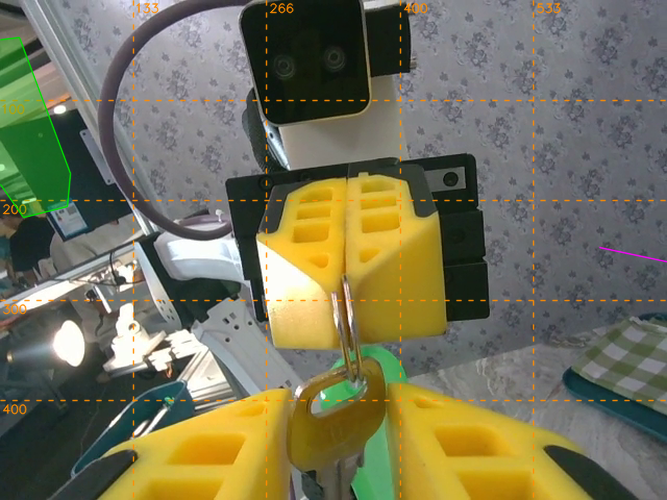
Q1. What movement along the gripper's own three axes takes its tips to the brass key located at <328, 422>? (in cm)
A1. left by 0.2, down by 0.1, back by 0.4

